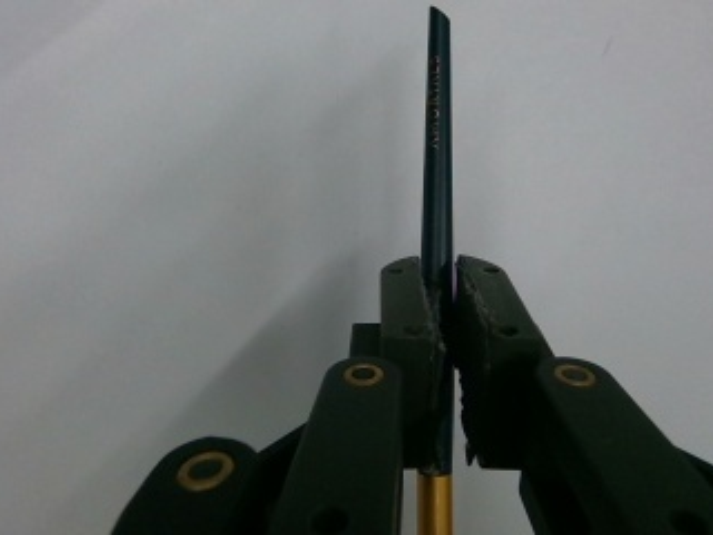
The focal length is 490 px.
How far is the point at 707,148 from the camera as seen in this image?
15.2 cm

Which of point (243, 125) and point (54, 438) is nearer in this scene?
point (54, 438)

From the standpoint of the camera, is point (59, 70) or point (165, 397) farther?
point (59, 70)

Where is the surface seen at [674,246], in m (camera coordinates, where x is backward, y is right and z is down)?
(-0.144, 0.100, -0.007)

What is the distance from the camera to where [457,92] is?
0.504 ft

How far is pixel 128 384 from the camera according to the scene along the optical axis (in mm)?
132

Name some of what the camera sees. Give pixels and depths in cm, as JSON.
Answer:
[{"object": "makeup brush", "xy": [437, 134], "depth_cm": 9.3}]

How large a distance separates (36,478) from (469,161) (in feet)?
0.473

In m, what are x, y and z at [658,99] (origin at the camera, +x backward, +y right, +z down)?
(-0.155, 0.103, -0.057)

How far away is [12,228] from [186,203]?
4.7 centimetres

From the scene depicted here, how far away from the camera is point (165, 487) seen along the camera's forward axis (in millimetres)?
55

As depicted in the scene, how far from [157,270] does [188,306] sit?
0.014 metres

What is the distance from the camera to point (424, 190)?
0.093m

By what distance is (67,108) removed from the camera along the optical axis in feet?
0.489

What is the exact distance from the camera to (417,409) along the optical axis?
0.251 ft

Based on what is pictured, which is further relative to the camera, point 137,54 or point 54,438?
point 137,54

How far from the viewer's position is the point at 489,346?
7.3 cm

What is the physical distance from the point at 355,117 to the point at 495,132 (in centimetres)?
4.5
